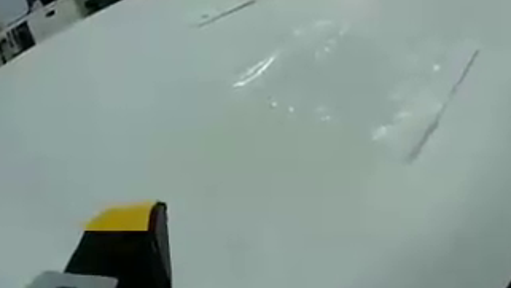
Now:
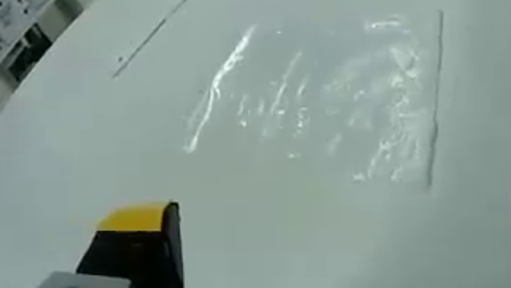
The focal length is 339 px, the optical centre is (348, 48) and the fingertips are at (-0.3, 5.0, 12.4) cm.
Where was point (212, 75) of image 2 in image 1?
[275, 49]
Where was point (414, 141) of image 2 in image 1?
[415, 127]
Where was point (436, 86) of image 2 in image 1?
[449, 96]
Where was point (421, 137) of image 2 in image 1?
[421, 126]
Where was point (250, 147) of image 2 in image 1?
[284, 107]
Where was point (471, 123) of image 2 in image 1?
[467, 127]
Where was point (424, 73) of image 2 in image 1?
[443, 85]
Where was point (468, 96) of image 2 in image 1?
[472, 109]
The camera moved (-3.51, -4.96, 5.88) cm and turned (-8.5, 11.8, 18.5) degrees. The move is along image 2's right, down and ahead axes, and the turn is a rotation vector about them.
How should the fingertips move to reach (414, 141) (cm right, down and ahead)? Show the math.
In image 1: (415, 127)
Lens distortion: small
Without the rotation = (415, 127) rotated by (8.5, -11.8, -18.5) degrees = (357, 62)
Parallax in y = 62 - 141 = -79 px
Pixels from centre = 62 - 48 = 14 px
Depth = (focal length × move down - pixels from centre × move ahead) / parallax = (339 × (-4.96) - 14 × 5.88) / (-79) = (-1681.44 - 82.32) / (-79) = -1763.76 / (-79) = 22.3 cm
Right of the camera ≈ 4.5 cm
Down from the camera ≈ 6.4 cm
Offset = (right, down, depth) - fingertips = (4.5, 6.4, 22.3) - (-0.3, 5.0, 12.4) = (4.8, 1.4, 9.9) cm
Between the fingers? no
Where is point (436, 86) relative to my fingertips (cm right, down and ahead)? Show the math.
In image 1: (449, 96)
Lens distortion: small
Without the rotation = (449, 96) rotated by (8.5, -11.8, -18.5) degrees = (379, 23)
Parallax in y = 23 - 86 = -63 px
Pixels from centre = 23 - 48 = -25 px
Depth = (focal length × move down - pixels from centre × move ahead) / parallax = (339 × (-4.96) - (-25) × 5.88) / (-63) = (-1681.44 - (-147)) / (-63) = -1534.44 / (-63) = 24.4 cm
Right of the camera ≈ 6.5 cm
Down from the camera ≈ 2.8 cm
Offset = (right, down, depth) - fingertips = (6.5, 2.8, 24.4) - (-0.3, 5.0, 12.4) = (6.8, -2.2, 12.0) cm
Between the fingers? no
